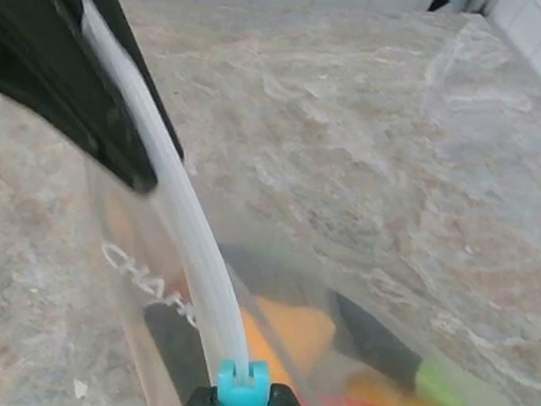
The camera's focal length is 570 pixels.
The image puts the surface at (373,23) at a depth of 69.0 cm.
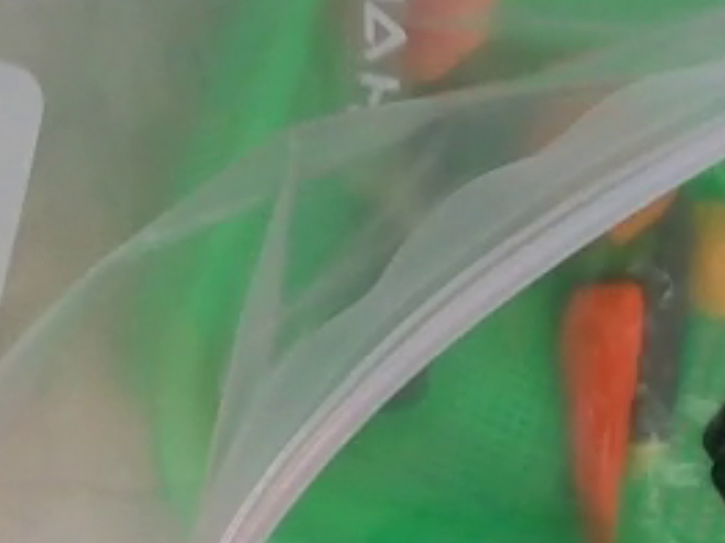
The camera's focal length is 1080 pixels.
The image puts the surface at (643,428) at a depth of 53.0 cm.
